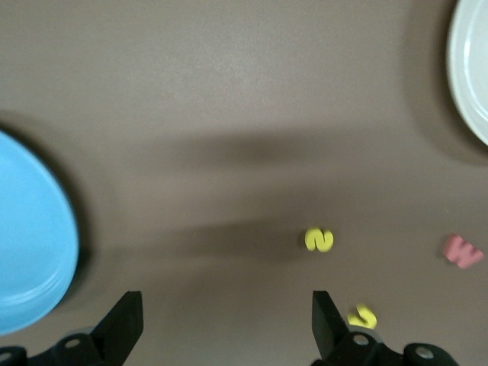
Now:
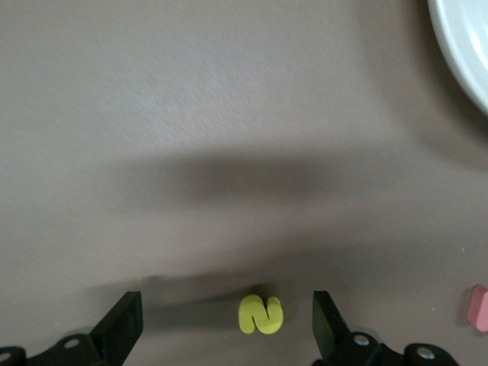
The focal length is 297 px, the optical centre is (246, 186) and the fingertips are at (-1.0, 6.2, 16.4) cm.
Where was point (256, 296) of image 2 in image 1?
[317, 227]
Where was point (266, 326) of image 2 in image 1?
[322, 247]
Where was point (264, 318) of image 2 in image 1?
[322, 241]
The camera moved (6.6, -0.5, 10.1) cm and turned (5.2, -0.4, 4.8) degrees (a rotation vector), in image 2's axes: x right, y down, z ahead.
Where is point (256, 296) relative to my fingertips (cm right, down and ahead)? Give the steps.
In image 1: (317, 227)
Lens distortion: small
Without the rotation = (317, 227) rotated by (-5.2, 0.4, -4.8) degrees = (325, 249)
Shift in x = 325 - 256 = 69 px
Pixels from centre = 325 - 246 = 79 px
Depth = (focal length * move right - pixels from centre * move ahead) / shift = (297 * 6.6 - 79 * 10.1) / 69 = (1960.2 - 797.9) / 69 = 1162.3 / 69 = 16.8 cm
Right of the camera = (x - centre x) * depth / focal length = (256 - 246) * 16.8 / 297 = 0.6 cm
Down from the camera = (y - centre y) * depth / focal length = (296 - 186) * 16.8 / 297 = 6.2 cm
From the fingertips = (right, down, depth) - fingertips = (0.6, 6.2, 16.8) - (-1.0, 6.2, 16.4) = (1.6, 0.0, 0.4) cm
Between the fingers? yes
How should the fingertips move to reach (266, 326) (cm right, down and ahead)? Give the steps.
In image 1: (322, 247)
Lens distortion: small
Without the rotation = (322, 247) rotated by (-5.2, 0.4, -4.8) degrees = (332, 269)
Shift in x = 332 - 266 = 66 px
Pixels from centre = 332 - 246 = 86 px
Depth = (focal length * move right - pixels from centre * move ahead) / shift = (297 * 6.6 - 86 * 10.1) / 66 = (1960.2 - 868.6) / 66 = 1091.6 / 66 = 16.5 cm
Right of the camera = (x - centre x) * depth / focal length = (266 - 246) * 16.5 / 297 = 1.1 cm
Down from the camera = (y - centre y) * depth / focal length = (326 - 186) * 16.5 / 297 = 7.8 cm
From the fingertips = (right, down, depth) - fingertips = (1.1, 7.8, 16.5) - (-1.0, 6.2, 16.4) = (2.1, 1.6, 0.1) cm
Between the fingers? maybe
